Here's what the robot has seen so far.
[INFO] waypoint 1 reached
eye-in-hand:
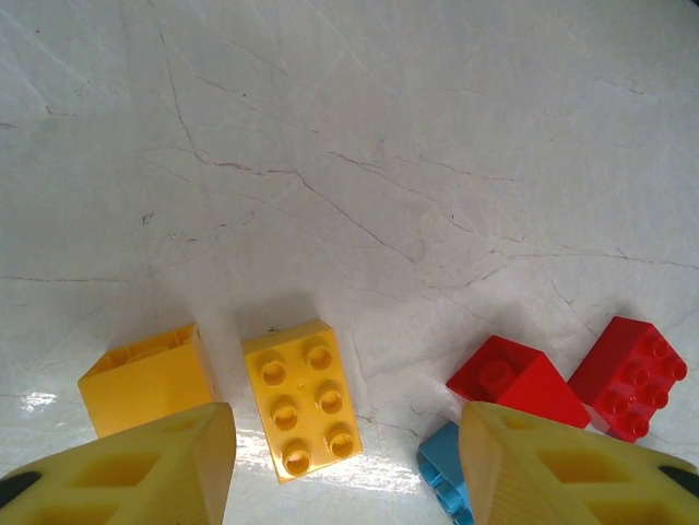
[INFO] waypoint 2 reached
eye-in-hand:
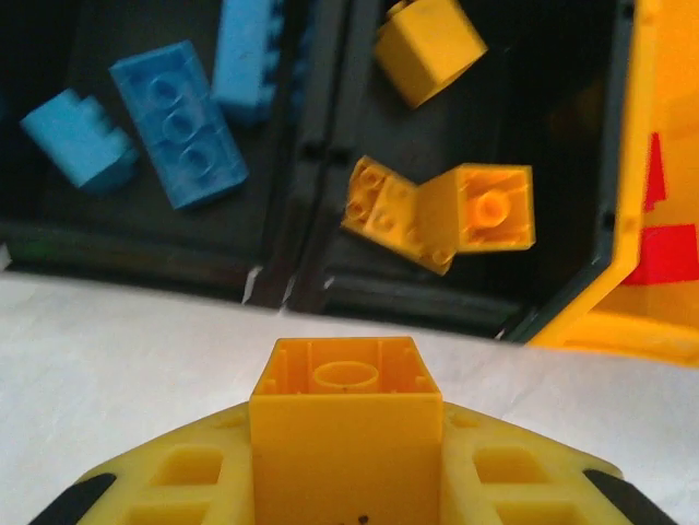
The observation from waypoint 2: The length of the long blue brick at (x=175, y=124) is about 7 centimetres.
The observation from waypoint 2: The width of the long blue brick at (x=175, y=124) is 3 centimetres.
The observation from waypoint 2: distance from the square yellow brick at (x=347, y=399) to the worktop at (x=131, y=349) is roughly 16 centimetres
